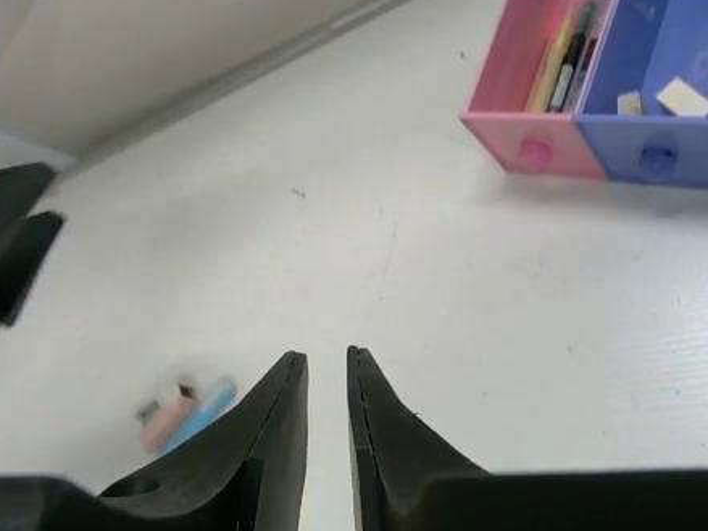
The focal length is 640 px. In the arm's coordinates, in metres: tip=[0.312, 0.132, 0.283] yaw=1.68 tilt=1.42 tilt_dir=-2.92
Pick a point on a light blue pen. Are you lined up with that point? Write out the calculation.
Light blue pen: pixel (220, 389)
Spot straight below the gripper: (630, 508)
Gap right in the picture ≈ -0.301 m
Gap up in the picture ≈ 0.124 m
Picture right, in the arm's axes = (cos(yaw), sin(yaw)) = (cos(1.68), sin(1.68)) = (-0.109, 0.994)
Picture up, in the arm's axes = (-sin(yaw), cos(yaw)) = (-0.994, -0.109)
Move = gap right * picture right + gap up * picture up = -0.301 * (-0.109, 0.994) + 0.124 * (-0.994, -0.109) = (-0.090, -0.313) m
Goal = tip + move = (0.312, 0.132) + (-0.090, -0.313) = (0.222, -0.181) m
Distance to move = sqrt((-0.090)^2 + (-0.313)^2) = 0.326 m
Lined up (within 0.02 m)? 0.326 >= 0.02, so no
